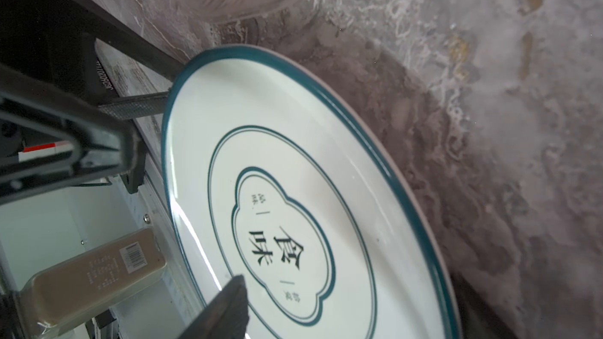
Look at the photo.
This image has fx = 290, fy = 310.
Query: How far to the left or right of where the gripper is pointing is the pale plate at (292, 203)?
Result: Roughly 2.2 centimetres to the left for the pale plate at (292, 203).
Query: How far back from the lens is the pale plate at (292, 203)?
Result: Depth: 12.2 centimetres.
Query: Vertically, in the tool's frame, how far is it from the tool tip's line to the pale plate at (292, 203)?
Result: Just 0.7 centimetres up.
